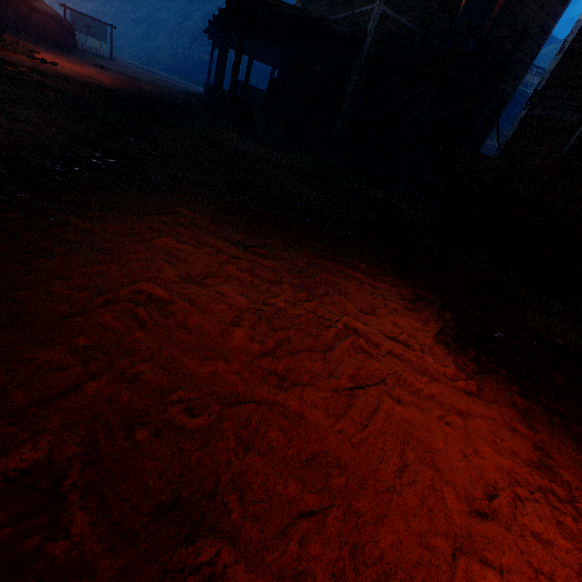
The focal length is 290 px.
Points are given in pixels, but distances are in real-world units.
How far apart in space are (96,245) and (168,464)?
1.60 meters

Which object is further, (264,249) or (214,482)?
(264,249)

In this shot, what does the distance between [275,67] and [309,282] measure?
25.0 m

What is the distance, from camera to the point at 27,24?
48.6ft

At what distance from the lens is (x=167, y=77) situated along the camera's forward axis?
105 feet

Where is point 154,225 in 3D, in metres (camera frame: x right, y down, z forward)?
(-1.16, -0.55, 2.47)

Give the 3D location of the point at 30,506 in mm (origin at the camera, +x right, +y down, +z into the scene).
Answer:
(-752, 623, 840)

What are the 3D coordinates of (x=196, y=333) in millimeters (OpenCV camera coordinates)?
(-524, 235, 1620)

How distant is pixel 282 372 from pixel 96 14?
271ft

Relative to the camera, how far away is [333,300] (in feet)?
7.85

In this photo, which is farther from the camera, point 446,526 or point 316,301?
point 316,301

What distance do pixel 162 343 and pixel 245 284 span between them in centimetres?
85

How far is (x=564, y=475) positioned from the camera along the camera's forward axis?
158 centimetres

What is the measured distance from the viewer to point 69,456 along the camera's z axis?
0.97 m

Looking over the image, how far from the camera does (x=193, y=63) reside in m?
45.1

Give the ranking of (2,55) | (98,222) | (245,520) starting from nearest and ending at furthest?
(245,520), (98,222), (2,55)

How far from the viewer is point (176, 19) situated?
51625 mm

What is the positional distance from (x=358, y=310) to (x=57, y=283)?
2023 millimetres

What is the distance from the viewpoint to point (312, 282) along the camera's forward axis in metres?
2.55

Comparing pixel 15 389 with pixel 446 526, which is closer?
pixel 15 389

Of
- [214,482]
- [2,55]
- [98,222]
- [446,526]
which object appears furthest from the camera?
[2,55]

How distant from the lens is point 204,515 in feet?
3.11

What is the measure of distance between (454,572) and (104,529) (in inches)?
46.3
